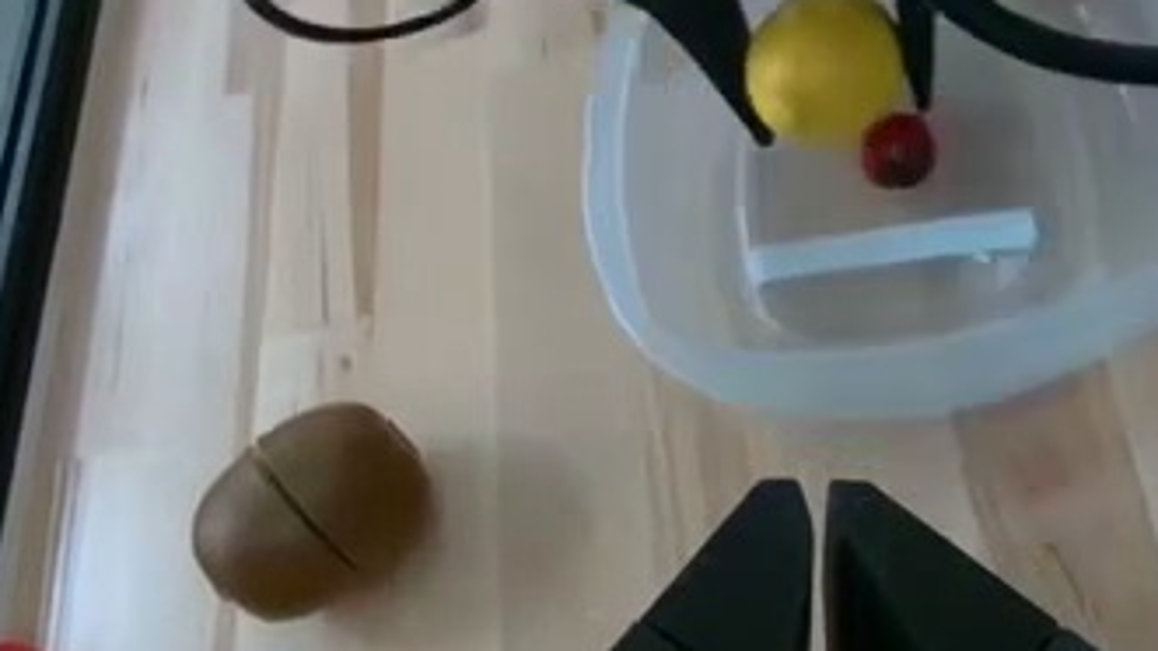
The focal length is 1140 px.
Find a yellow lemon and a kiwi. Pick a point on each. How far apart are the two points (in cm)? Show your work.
Yellow lemon: pixel (827, 68), depth ≈ 31.9 cm
Kiwi: pixel (313, 512), depth ≈ 29.9 cm
Offset across the image ≈ 18.4 cm
Depth offset = 31.9 - 29.9 = 2.0 cm
Distance = sqrt(offset across the image^2 + depth offset^2) = sqrt(18.4^2 + 2.0^2) = 18.5 cm
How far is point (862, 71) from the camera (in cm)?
32.2
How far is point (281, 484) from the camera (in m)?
0.298
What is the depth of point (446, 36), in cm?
43.5
